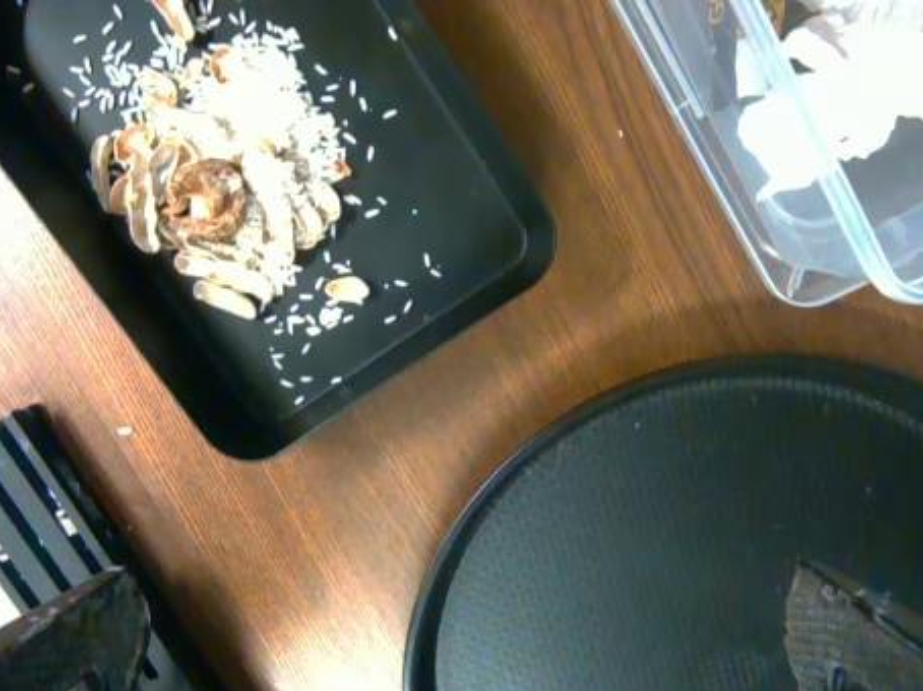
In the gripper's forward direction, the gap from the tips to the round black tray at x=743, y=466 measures 0.216 meters.
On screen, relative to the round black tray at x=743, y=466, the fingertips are lower.
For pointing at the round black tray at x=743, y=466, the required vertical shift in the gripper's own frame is down.
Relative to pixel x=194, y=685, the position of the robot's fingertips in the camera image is higher.
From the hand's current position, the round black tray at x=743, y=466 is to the right.
